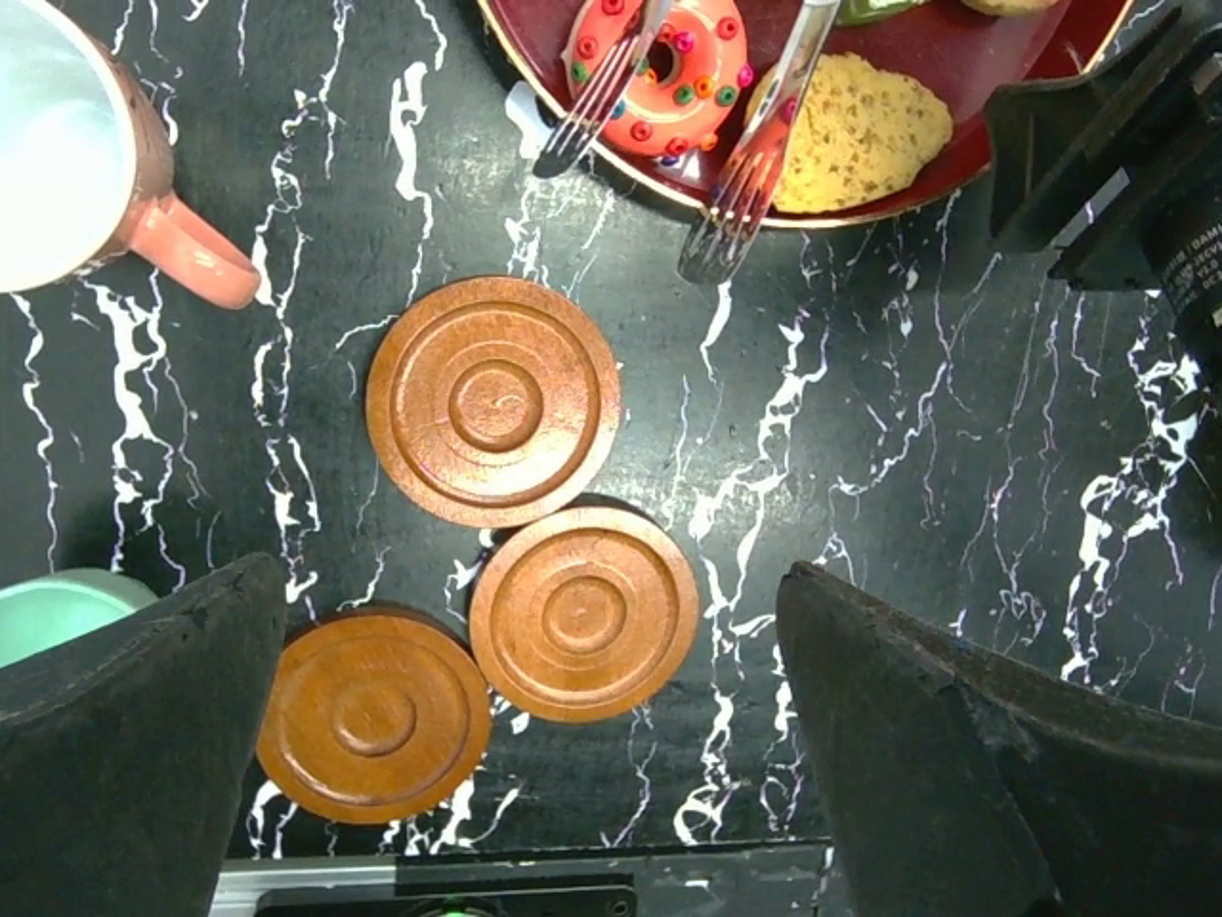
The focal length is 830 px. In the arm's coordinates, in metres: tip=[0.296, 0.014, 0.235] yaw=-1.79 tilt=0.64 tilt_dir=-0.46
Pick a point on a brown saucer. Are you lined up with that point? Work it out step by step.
Brown saucer: pixel (491, 392)
Spot straight below the gripper: (446, 384)
Gap right in the image ~ 0.018 m
Gap up in the image ~ -0.004 m
Image right, in the arm's axes = (cos(yaw), sin(yaw)) = (cos(-1.79), sin(-1.79)) = (-0.217, -0.976)
Image up, in the arm's axes = (-sin(yaw), cos(yaw)) = (0.976, -0.217)
Move = gap right * image right + gap up * image up = 0.018 * (-0.217, -0.976) + (-0.004) * (0.976, -0.217) = (-0.008, -0.017) m
Goal = tip + move = (0.296, 0.014) + (-0.008, -0.017) = (0.288, -0.003) m
Length of the move = sqrt((-0.008)**2 + (-0.017)**2) = 0.019 m
Lined up (within 0.02 m)? 0.019 < 0.02, so yes
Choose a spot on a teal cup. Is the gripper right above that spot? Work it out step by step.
Teal cup: pixel (41, 612)
Spot straight below the gripper: (446, 384)
Gap right in the image ~ -0.159 m
Gap up in the image ~ -0.078 m
Image right, in the arm's axes = (cos(yaw), sin(yaw)) = (cos(-1.79), sin(-1.79)) = (-0.217, -0.976)
Image up, in the arm's axes = (-sin(yaw), cos(yaw)) = (0.976, -0.217)
Move = gap right * image right + gap up * image up = -0.159 * (-0.217, -0.976) + (-0.078) * (0.976, -0.217) = (-0.042, 0.172) m
Goal = tip + move = (0.296, 0.014) + (-0.042, 0.172) = (0.254, 0.186) m
Length of the move = sqrt((-0.042)**2 + 0.172**2) = 0.177 m
Lined up (within 0.02 m)? 0.177 >= 0.02, so no
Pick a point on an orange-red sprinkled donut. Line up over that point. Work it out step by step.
Orange-red sprinkled donut: pixel (676, 106)
Spot straight below the gripper: (446, 384)
Gap right in the image ~ 0.087 m
Gap up in the image ~ 0.109 m
Image right, in the arm's axes = (cos(yaw), sin(yaw)) = (cos(-1.79), sin(-1.79)) = (-0.217, -0.976)
Image up, in the arm's axes = (-sin(yaw), cos(yaw)) = (0.976, -0.217)
Move = gap right * image right + gap up * image up = 0.087 * (-0.217, -0.976) + 0.109 * (0.976, -0.217) = (0.088, -0.109) m
Goal = tip + move = (0.296, 0.014) + (0.088, -0.109) = (0.384, -0.095) m
Length of the move = sqrt(0.088**2 + (-0.109)**2) = 0.140 m
Lined up before the move (within 0.02 m)? 0.140 >= 0.02, so no
